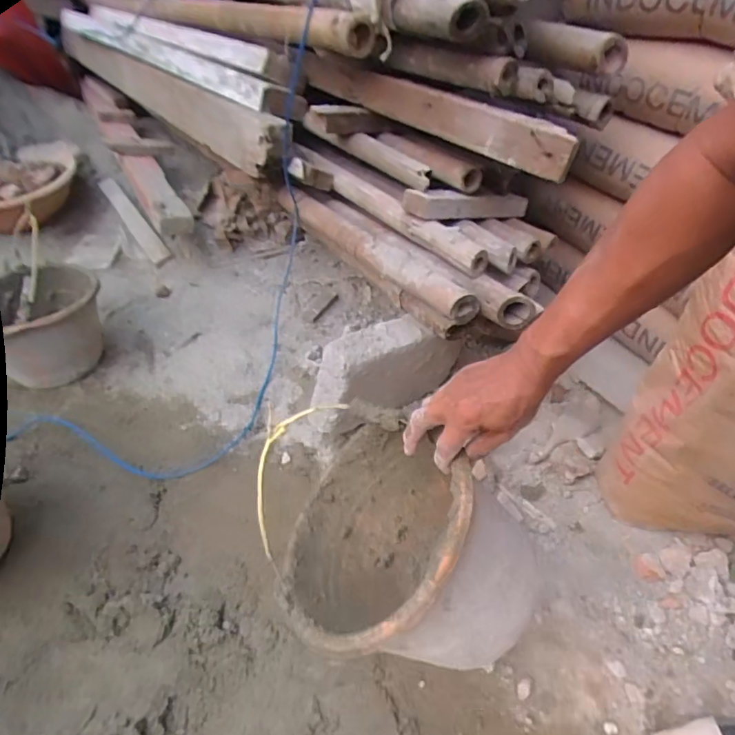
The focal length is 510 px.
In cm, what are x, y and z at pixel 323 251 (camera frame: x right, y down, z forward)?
(-12.9, -33.8, 147.0)

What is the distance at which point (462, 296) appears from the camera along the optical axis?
2.475ft

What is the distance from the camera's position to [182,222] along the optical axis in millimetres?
1342

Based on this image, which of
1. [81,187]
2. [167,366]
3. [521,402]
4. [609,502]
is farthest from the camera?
[81,187]

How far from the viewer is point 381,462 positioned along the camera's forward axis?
2.211 feet

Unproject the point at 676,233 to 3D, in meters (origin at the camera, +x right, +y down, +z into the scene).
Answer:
(0.210, -0.091, 0.343)

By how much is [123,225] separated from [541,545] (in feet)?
5.08

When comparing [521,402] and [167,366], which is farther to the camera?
[167,366]

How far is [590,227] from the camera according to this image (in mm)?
1025

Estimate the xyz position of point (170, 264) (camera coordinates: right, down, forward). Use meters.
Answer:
(-0.585, -0.306, 1.502)

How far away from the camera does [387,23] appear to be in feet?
2.63

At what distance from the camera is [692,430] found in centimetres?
66.2

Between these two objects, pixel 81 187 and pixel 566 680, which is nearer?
pixel 566 680

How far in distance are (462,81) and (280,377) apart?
667 mm

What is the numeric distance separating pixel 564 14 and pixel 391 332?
2.239 ft

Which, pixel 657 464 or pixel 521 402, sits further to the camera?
pixel 657 464

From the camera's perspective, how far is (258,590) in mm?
789

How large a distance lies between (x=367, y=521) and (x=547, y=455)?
451 millimetres

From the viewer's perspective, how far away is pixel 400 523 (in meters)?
0.69

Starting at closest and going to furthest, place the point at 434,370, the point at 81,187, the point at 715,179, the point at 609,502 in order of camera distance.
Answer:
the point at 715,179
the point at 609,502
the point at 434,370
the point at 81,187

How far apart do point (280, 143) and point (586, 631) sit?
0.98 metres

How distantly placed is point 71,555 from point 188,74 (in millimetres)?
1138

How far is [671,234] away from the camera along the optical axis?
0.34 metres
